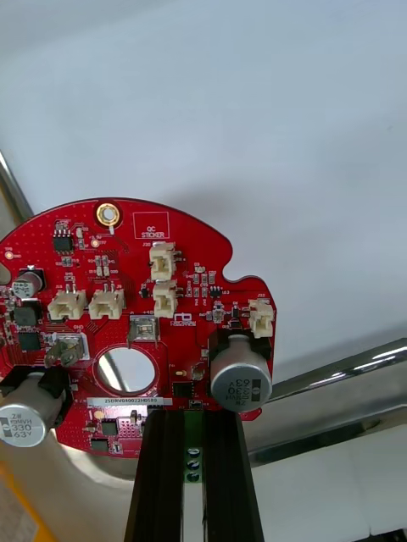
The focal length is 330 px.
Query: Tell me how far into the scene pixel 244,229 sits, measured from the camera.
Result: 6.2 inches
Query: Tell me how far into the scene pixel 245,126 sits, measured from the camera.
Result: 5.6 inches
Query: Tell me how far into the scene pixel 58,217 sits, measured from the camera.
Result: 3.5 inches
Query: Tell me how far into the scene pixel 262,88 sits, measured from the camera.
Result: 5.5 inches
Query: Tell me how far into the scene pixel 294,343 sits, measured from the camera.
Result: 7.1 inches
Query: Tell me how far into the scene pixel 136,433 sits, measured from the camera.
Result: 4.4 inches
